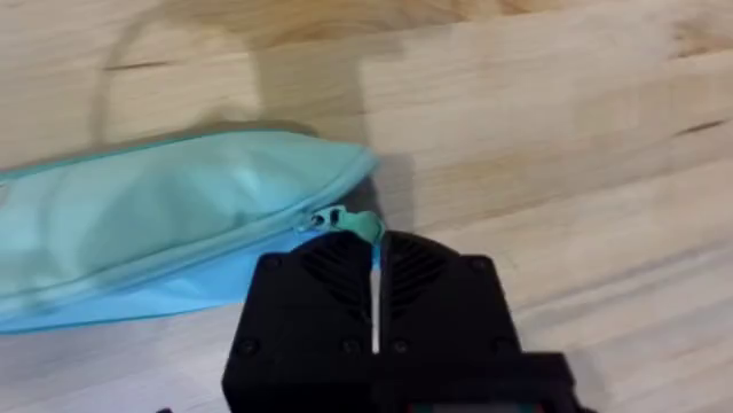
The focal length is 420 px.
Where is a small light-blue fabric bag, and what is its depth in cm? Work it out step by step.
Position in the image: (141, 227)
Opposite edges: (171, 142), (198, 309)
Size in pixels = sqrt((198 - 171)^2 + (309 - 142)^2) = 169 px
Actual size ≈ 8.5 cm
Distance = focal length * actual size / size in pixels = 420 * 8.5 / 169 = 21.1 cm
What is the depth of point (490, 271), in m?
0.160
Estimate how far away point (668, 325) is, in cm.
40.2
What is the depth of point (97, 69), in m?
0.215
